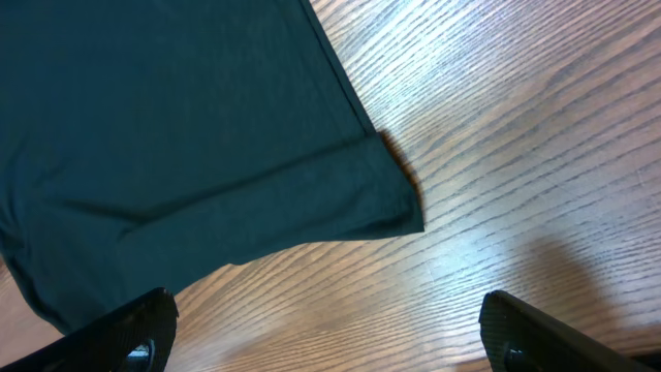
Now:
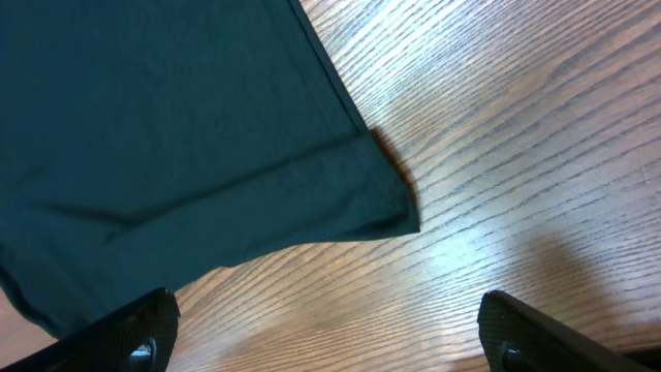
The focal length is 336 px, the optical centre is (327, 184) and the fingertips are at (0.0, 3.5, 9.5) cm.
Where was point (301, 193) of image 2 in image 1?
[310, 192]
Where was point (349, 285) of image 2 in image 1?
[354, 285]
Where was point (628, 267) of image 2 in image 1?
[627, 268]
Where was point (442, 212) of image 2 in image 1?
[446, 212]
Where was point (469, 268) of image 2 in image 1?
[471, 268]
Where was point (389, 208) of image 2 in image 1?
[394, 208]
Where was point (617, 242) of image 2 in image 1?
[615, 243]
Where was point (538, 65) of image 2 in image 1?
[536, 73]
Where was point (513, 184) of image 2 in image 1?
[514, 186]
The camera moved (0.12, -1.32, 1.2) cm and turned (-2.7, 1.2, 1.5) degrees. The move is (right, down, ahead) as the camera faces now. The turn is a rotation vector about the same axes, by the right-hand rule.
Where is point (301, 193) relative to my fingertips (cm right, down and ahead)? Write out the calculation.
In image 1: (310, 192)
Lens distortion: small
With the camera's turn undone = (310, 192) rotated by (2.7, -1.2, -1.5) degrees = (303, 177)
Disparity in y = 177 - 193 = -16 px
Pixels from centre = 177 - 184 = -7 px
Depth = (focal length · move down - pixels from centre · move ahead) / disparity = (336 · (-1.32) - (-7) · 1.2) / (-16) = (-443.52 - (-8.4)) / (-16) = -435.12 / (-16) = 27.2 cm
Right of the camera = (x - centre x) · depth / focal length = (301 - 327) · 27.2 / 336 = -2.1 cm
Down from the camera = (y - centre y) · depth / focal length = (193 - 184) · 27.2 / 336 = 0.7 cm
Offset = (right, down, depth) - fingertips = (-2.1, 0.7, 27.2) - (0.0, 3.5, 9.5) = (-2.1, -2.8, 17.7) cm
Is that point where the fingertips would close? no
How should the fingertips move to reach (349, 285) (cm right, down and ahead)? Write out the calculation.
In image 1: (354, 285)
Lens distortion: small
With the camera's turn undone = (354, 285) rotated by (2.7, -1.2, -1.5) degrees = (349, 267)
Disparity in y = 267 - 285 = -18 px
Pixels from centre = 267 - 184 = 83 px
Depth = (focal length · move down - pixels from centre · move ahead) / disparity = (336 · (-1.32) - 83 · 1.2) / (-18) = (-443.52 - 99.6) / (-18) = -543.12 / (-18) = 30.2 cm
Right of the camera = (x - centre x) · depth / focal length = (349 - 327) · 30.2 / 336 = 2.0 cm
Down from the camera = (y - centre y) · depth / focal length = (285 - 184) · 30.2 / 336 = 9.1 cm
Offset = (right, down, depth) - fingertips = (2.0, 9.1, 30.2) - (0.0, 3.5, 9.5) = (2.0, 5.6, 20.7) cm
Is that point where the fingertips would close? no
